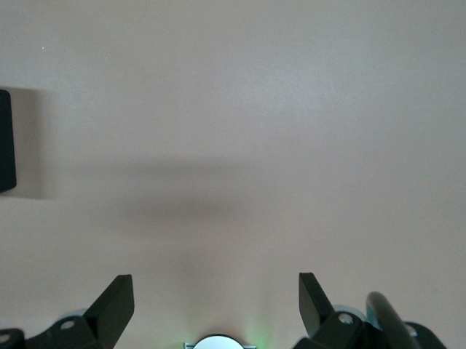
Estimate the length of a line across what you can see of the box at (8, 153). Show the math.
Real size ≈ 21.8 cm
Edges: (8, 91), (8, 190)
Size in the image = 190 − 91 = 99 px
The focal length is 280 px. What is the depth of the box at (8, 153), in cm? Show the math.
Depth = focal length × real size ÷ size in the image = 280 × 21.8 ÷ 99 = 61.7 cm
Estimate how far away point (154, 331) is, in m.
0.728
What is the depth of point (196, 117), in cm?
61.3
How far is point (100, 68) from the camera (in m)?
0.602
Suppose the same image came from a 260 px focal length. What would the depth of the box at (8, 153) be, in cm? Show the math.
Depth = focal length × real size ÷ size in the image = 260 × 21.8 ÷ 99 = 57.3 cm
